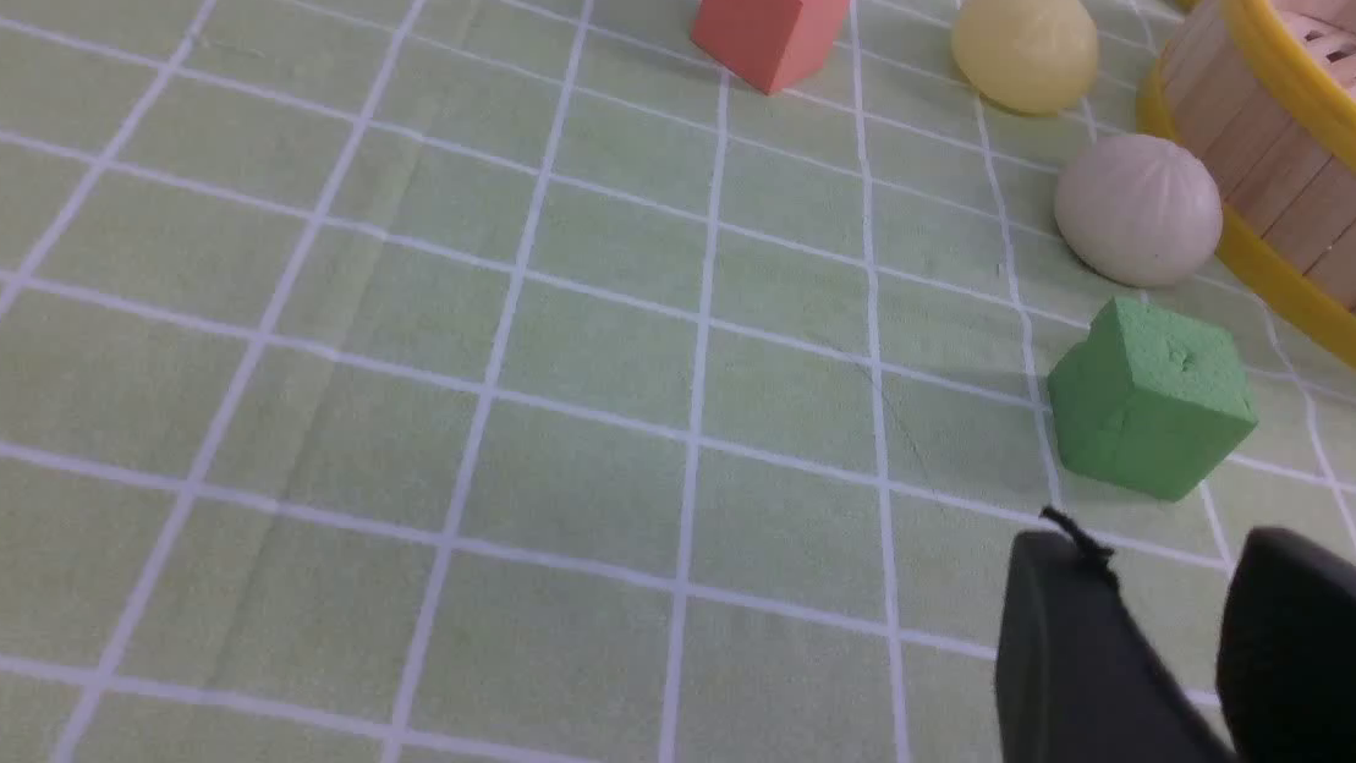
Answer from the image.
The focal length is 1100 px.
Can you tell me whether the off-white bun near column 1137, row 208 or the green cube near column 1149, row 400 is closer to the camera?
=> green cube
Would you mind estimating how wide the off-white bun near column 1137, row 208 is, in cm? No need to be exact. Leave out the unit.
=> 5
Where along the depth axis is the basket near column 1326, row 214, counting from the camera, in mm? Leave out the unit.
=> 352
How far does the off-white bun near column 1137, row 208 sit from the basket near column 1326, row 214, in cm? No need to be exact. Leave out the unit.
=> 7
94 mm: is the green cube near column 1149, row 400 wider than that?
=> no
